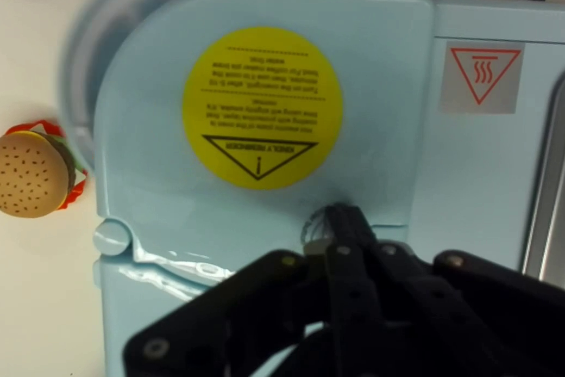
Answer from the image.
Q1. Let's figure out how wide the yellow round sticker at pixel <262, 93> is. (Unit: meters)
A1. Best guess: 0.064 m.

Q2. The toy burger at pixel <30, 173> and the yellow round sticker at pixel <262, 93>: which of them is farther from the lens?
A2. I think the toy burger.

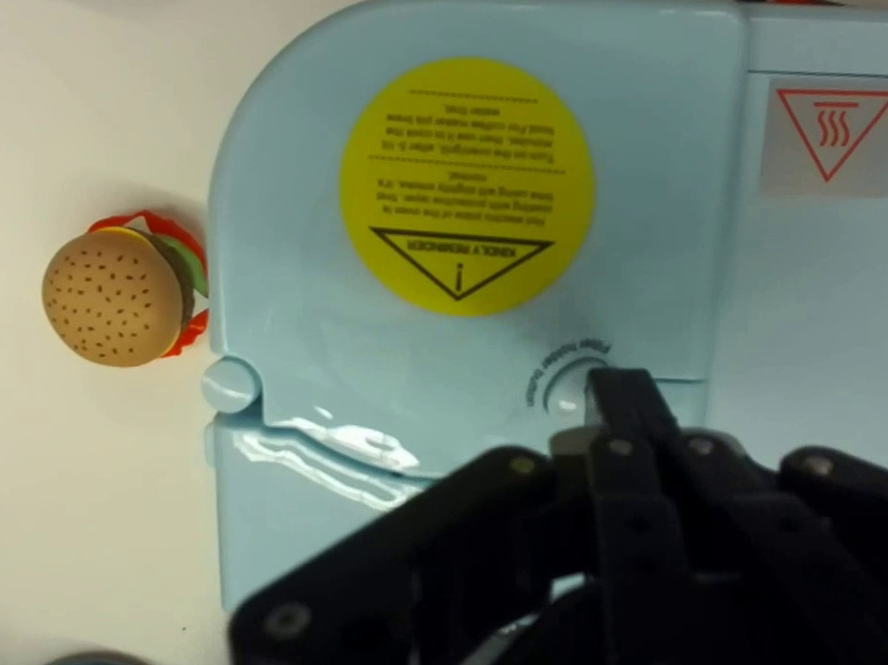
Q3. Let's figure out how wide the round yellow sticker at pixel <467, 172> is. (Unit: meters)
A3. Best guess: 0.065 m.

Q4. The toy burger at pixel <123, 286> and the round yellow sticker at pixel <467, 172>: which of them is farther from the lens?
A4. I think the toy burger.

